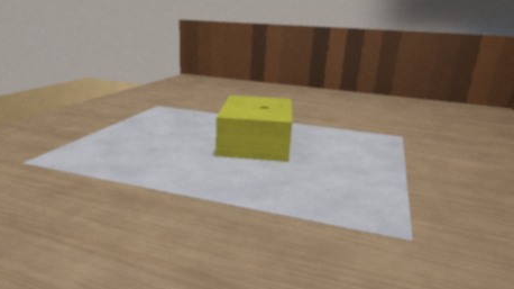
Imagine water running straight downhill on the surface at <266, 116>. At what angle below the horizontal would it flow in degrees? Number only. 2
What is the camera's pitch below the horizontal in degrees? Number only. 19
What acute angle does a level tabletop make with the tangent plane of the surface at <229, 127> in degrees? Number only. 90
